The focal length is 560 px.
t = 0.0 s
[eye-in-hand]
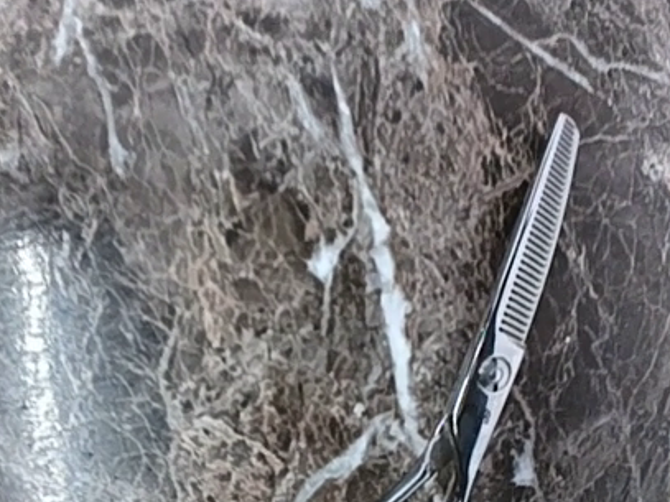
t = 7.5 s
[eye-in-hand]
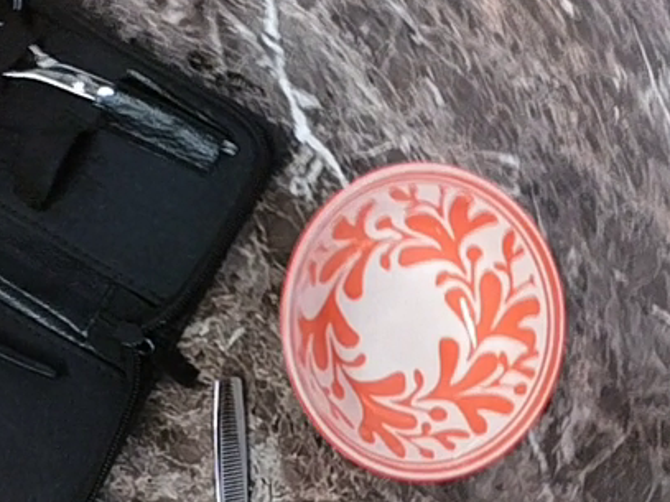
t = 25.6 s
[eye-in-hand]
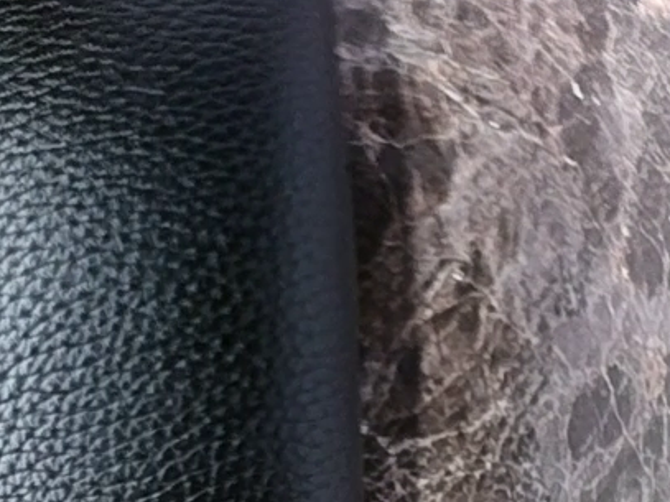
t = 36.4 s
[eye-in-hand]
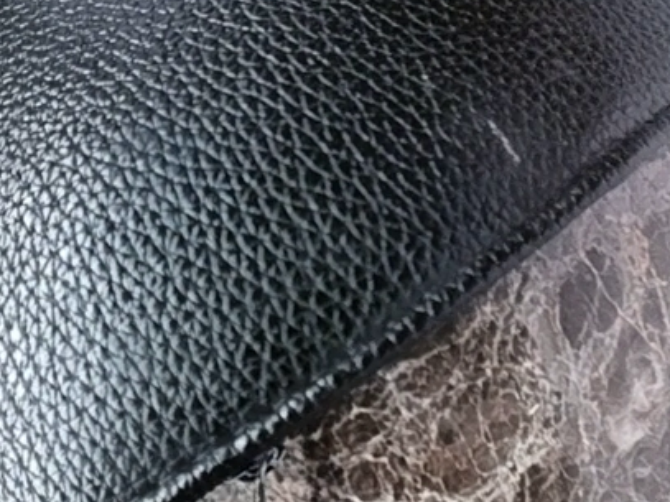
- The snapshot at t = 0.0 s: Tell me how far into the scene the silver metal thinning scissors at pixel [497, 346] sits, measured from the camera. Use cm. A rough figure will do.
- Approximately 13 cm.
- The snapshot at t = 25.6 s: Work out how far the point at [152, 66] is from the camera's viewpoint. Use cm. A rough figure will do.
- Approximately 7 cm.
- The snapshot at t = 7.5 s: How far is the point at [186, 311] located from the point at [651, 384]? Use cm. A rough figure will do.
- Approximately 27 cm.
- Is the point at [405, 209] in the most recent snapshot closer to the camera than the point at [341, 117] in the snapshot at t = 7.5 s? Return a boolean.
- True
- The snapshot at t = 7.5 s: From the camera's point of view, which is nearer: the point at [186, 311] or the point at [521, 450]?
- The point at [186, 311].
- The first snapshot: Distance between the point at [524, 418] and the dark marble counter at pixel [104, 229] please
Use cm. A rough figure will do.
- Approximately 11 cm.
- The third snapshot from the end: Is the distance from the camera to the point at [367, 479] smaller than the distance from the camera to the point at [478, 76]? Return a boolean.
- True
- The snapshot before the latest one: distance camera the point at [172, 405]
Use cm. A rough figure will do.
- Approximately 6 cm.
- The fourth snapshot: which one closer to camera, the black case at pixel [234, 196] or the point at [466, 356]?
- The black case at pixel [234, 196].
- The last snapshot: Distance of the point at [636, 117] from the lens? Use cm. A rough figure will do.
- Approximately 8 cm.
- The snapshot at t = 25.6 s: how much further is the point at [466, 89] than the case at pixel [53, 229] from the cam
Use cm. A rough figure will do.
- Approximately 5 cm.
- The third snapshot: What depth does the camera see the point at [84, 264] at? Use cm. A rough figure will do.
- Approximately 6 cm.
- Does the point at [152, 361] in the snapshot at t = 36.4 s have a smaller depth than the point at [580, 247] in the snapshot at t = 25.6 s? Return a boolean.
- True
